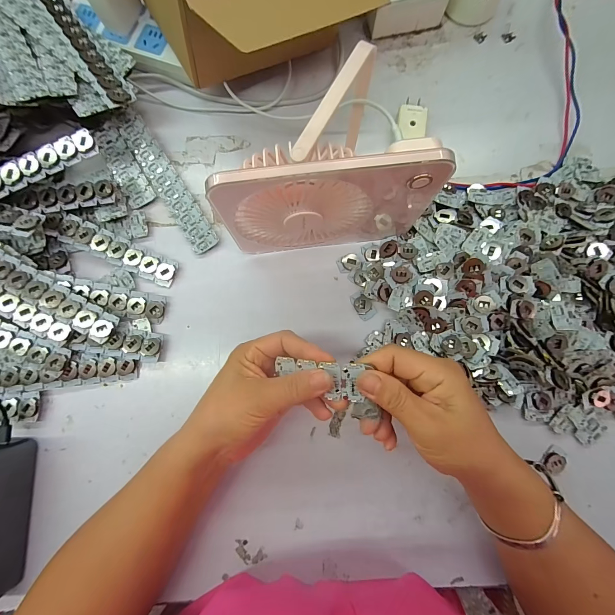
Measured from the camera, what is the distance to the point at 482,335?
294 mm

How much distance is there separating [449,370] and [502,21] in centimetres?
44.5

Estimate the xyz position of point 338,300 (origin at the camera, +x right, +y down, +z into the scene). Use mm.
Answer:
(33, -8, 321)

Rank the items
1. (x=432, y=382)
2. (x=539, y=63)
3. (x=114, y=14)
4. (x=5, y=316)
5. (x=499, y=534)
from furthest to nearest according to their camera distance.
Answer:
(x=539, y=63), (x=114, y=14), (x=5, y=316), (x=499, y=534), (x=432, y=382)

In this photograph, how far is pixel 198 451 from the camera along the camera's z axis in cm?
22.4

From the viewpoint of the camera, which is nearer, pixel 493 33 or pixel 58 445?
pixel 58 445

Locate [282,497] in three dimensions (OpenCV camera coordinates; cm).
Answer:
(-2.4, 18.6, 29.2)

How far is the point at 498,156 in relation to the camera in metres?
0.35

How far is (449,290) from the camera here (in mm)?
302

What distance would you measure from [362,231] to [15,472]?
1.338 ft

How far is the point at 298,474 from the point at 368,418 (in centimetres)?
12.5

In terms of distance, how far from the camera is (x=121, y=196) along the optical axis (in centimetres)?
32.9

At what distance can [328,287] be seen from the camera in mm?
324

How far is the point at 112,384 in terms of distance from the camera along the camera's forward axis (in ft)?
1.02

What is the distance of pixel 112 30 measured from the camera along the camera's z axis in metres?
0.33

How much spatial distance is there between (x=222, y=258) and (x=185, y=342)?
0.10m

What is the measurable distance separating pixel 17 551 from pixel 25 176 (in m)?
0.35

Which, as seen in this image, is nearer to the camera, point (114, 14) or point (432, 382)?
point (432, 382)

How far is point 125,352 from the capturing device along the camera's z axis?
0.30 meters

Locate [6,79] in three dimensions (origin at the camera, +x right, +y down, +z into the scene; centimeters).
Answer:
(-29.5, -22.4, 29.3)

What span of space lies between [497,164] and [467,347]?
220mm

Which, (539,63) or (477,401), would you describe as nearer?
(477,401)

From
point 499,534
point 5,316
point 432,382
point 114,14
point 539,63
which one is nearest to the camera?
point 432,382
